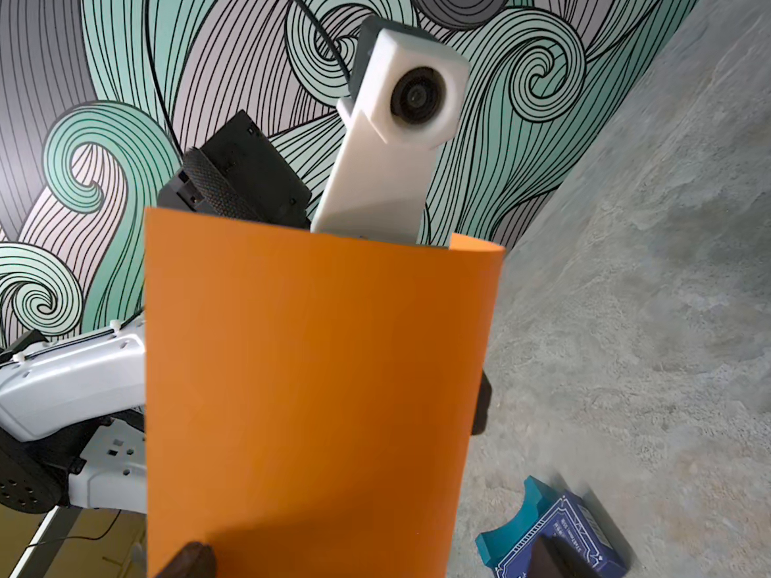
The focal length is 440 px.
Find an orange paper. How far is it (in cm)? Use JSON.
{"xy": [319, 340], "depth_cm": 8.1}
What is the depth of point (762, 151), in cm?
34.3
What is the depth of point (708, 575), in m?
0.249
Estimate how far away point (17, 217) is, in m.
0.639
